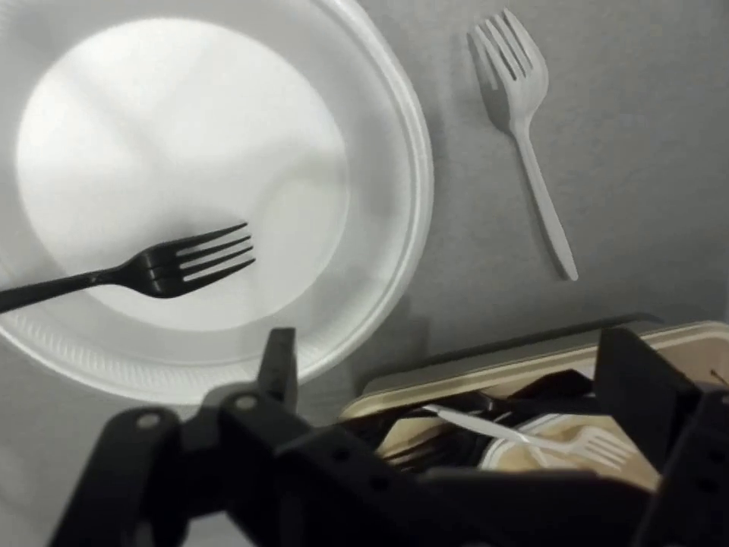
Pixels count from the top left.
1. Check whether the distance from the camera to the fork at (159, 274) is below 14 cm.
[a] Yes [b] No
b
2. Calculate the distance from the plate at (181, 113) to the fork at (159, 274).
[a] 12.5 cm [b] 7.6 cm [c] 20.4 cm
b
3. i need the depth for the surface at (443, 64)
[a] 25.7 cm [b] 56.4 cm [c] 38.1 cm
a
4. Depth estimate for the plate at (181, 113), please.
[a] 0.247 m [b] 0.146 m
a
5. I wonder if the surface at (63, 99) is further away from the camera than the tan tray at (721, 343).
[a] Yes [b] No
b
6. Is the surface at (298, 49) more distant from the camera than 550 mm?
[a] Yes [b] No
b
